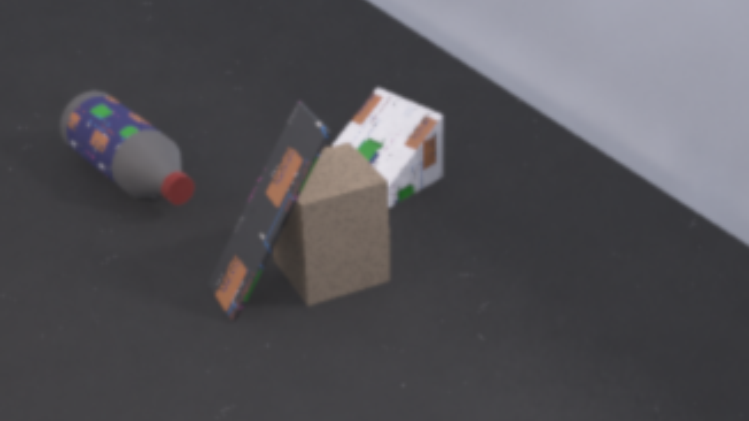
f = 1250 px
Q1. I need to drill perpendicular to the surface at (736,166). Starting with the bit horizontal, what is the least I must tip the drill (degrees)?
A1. 0

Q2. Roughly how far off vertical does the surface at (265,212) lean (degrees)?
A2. 31

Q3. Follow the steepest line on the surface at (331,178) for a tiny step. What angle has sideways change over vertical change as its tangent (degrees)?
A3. 90

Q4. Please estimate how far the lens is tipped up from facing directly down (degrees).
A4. 58

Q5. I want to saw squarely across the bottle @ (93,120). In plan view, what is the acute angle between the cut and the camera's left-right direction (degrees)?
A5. 38

